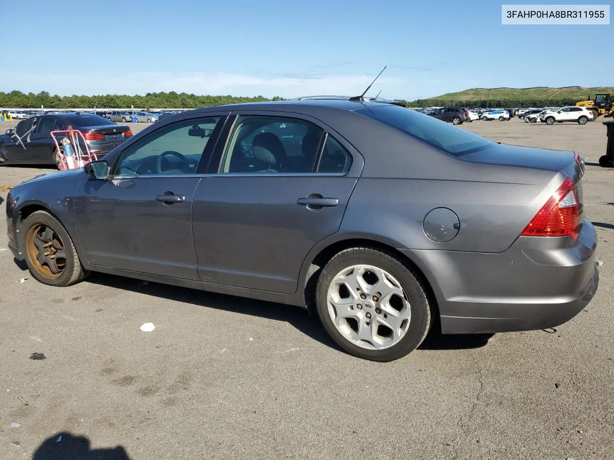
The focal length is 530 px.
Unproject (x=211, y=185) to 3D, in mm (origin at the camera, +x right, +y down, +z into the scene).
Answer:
(-708, -328, 3910)

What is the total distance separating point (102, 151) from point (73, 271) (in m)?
9.97

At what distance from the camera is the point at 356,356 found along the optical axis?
354 centimetres

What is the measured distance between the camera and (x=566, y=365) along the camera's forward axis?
335 centimetres

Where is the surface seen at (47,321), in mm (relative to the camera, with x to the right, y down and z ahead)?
(-2112, 747, 4297)

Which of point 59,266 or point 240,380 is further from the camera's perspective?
point 59,266

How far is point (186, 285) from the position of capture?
4195 millimetres

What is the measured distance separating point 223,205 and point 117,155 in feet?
4.30

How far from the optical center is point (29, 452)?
8.77ft

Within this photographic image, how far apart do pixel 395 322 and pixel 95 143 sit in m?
12.6

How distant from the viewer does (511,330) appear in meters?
3.15

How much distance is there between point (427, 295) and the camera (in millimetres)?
3264

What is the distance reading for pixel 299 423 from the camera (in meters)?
2.85

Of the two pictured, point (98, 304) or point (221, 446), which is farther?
point (98, 304)

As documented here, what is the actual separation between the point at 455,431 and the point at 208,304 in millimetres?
2515

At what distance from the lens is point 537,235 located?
2.95m

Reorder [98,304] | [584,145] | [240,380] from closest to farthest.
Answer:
[240,380], [98,304], [584,145]

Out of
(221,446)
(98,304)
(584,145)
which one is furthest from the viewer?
(584,145)

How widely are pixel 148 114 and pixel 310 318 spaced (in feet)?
189

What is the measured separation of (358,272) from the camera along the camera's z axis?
340cm

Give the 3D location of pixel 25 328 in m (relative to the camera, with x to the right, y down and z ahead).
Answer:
(-2.22, 0.78, 4.17)

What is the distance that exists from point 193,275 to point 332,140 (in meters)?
1.52

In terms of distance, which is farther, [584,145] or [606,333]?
[584,145]
